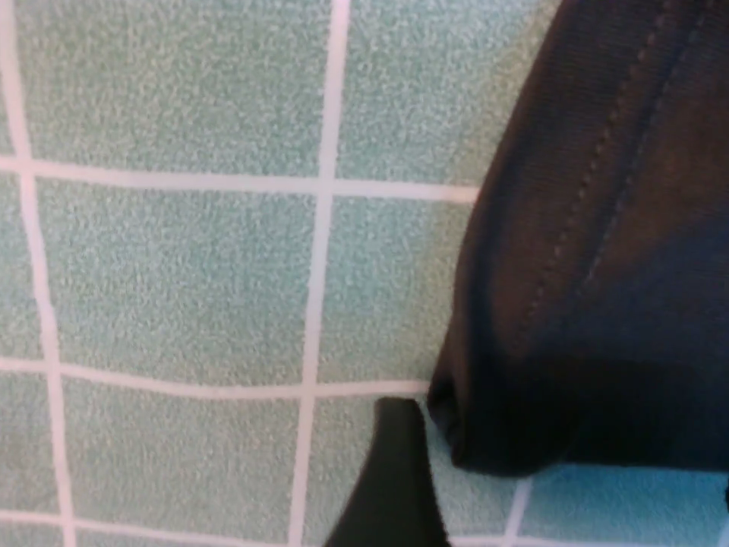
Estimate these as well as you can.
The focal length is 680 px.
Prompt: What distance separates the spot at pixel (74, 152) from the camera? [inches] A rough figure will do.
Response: 4 in.

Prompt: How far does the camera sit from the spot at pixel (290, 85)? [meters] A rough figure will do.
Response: 0.11 m.

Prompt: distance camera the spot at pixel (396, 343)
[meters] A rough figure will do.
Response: 0.13 m.

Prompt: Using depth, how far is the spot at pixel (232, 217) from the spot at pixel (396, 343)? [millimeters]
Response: 39 mm.

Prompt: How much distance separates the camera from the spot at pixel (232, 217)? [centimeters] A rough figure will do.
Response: 12 cm.

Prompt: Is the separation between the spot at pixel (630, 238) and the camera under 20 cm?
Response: Yep.

